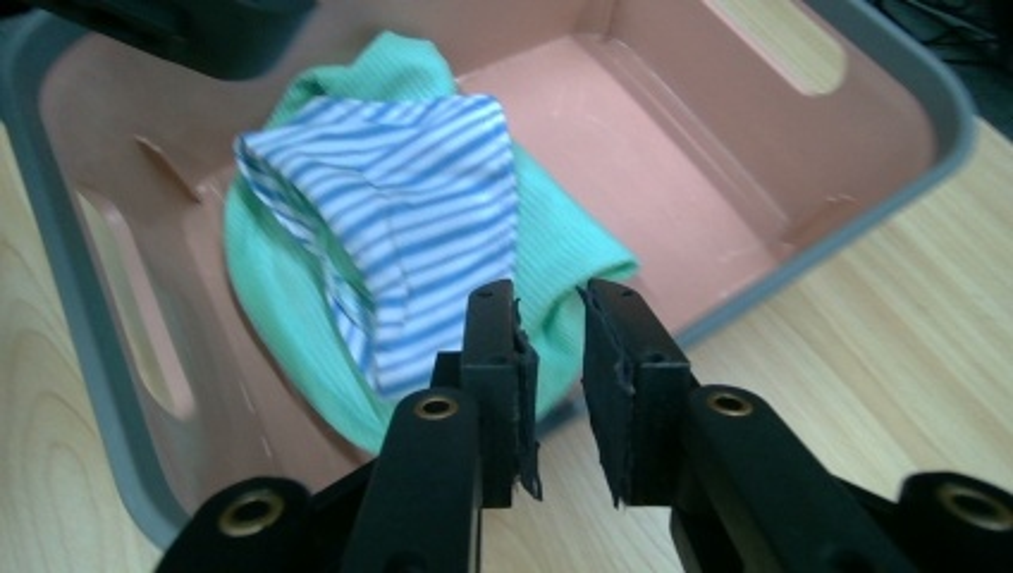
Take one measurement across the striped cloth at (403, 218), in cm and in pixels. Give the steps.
Real size ≈ 8.9 cm
Edges: (320, 268), (513, 153)
Apparent size = √((513 − 320)² + (268 − 153)²) = 225 px
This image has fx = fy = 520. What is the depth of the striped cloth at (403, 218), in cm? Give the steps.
Depth = focal length × real size / apparent size = 520 × 8.9 / 225 = 20.6 cm
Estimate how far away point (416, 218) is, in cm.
19.7
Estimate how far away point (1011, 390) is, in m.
0.224
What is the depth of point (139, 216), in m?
0.188
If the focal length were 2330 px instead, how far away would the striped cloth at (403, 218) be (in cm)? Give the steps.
Depth = focal length × real size / apparent size = 2330 × 8.9 / 225 = 92.2 cm
